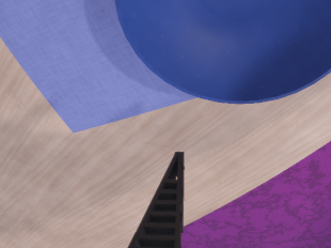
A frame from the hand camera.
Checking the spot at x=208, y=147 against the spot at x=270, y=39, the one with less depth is the spot at x=270, y=39.
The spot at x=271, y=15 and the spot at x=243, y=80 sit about 2 inches from each other.
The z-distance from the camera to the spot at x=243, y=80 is 10 inches.
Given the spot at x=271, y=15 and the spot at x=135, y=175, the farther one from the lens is the spot at x=135, y=175.
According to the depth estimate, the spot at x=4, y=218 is 21 inches from the camera.
